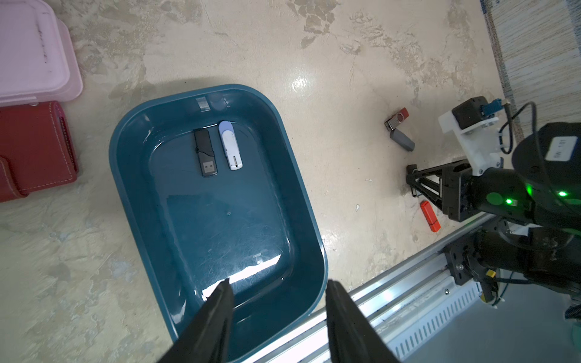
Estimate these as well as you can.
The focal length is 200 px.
- Fingertips: closer than 0.3 m to the white-and-lavender flash drive seen at [230, 146]?
(A) Yes
(B) No
- A
- Fingertips: closer than 0.2 m to the orange-red drive seen at [430, 216]?
(A) Yes
(B) No
- B
- Fingertips: closer than 0.25 m to the storage box seen at [220, 225]?
(A) Yes
(B) No
- A
- Fingertips: closer than 0.34 m to the black flash drive seen at [206, 152]?
(A) Yes
(B) No
- A
